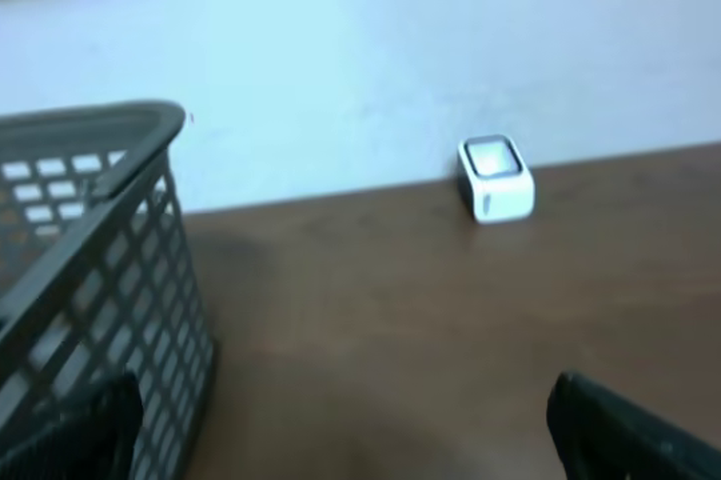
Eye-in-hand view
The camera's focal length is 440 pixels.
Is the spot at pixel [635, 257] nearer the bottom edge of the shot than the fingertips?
no

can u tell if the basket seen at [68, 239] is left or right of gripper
left

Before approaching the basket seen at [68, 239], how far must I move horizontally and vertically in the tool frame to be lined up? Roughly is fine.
left: 13 cm, then down: 2 cm

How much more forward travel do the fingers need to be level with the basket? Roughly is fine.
~12 cm

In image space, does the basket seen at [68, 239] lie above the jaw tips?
yes

